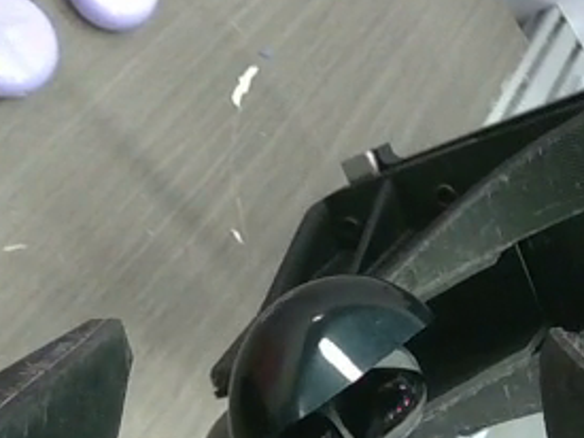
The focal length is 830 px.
- How far away from the viewer does the spot at pixel 342,190 sit? Give it in cm. Leave out the unit.
= 23
- Quick one: depth of the spot at pixel 334,292? Give it in cm. Leave out the unit.
= 15
- Please give distance of the spot at pixel 3,126 from the spot at pixel 292,343. Give it in cm. Leave out the unit.
= 29
- What is the depth value of the spot at pixel 580,154? Give it in cm. Leave out the unit.
= 19
- how far behind the spot at pixel 292,343, depth-wise, is the spot at pixel 136,211? Give it in cm. Leave out the unit.
= 29
- Estimate how far from the lens the spot at pixel 268,400 is. Give it in cm. Leave out the unit.
= 14
